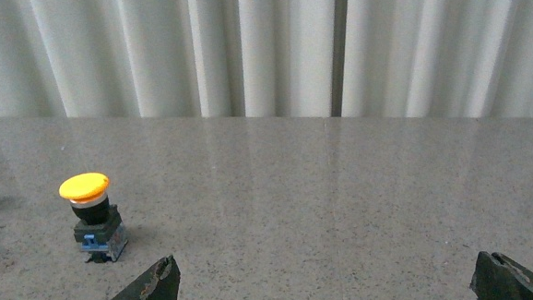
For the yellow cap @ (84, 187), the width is 1.5 inches.
